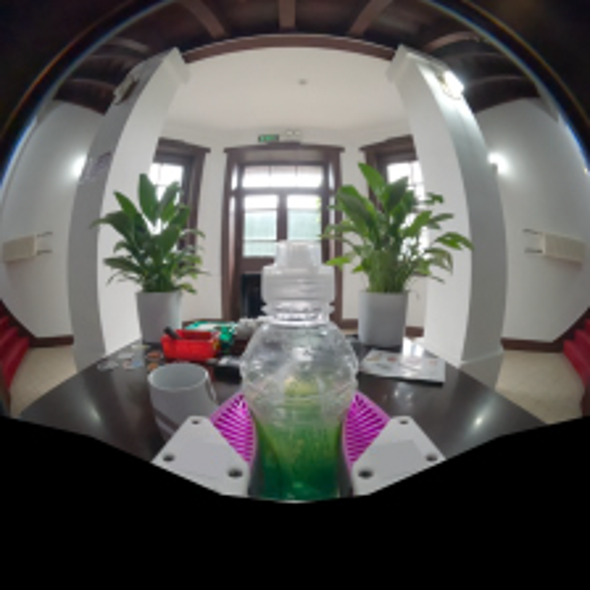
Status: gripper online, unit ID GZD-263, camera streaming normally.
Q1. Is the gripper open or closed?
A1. Open, around the bottle

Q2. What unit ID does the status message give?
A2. GZD-263

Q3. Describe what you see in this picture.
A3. A wide fisheye view shows a clear plastic bottle holding green liquid between purple and white gripper fingers, with a cup, a red container and two potted plants on a dark table, and windows and a door behind.

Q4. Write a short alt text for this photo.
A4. A clear bottle with green liquid stands in front of a gripper over a dark table with potted plants in a white room.

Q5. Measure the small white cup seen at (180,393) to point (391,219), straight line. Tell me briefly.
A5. Straight-line distance, the small white cup seen at (180,393) to point (391,219): 72.4 cm.

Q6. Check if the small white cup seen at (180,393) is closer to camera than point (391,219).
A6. Yes

